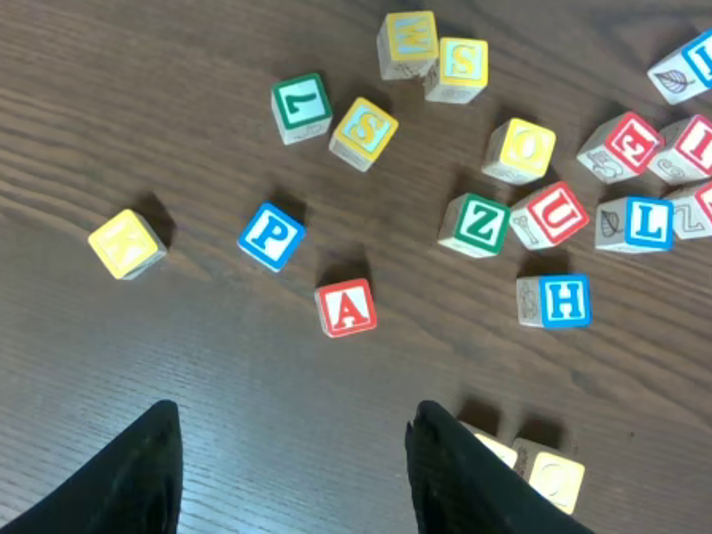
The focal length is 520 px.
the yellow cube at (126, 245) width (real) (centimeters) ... 3.4
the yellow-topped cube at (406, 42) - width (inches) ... 1.4
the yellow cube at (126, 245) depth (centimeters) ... 29.8
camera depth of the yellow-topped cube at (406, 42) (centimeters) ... 31.6
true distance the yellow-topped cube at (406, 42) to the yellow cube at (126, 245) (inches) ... 8.2
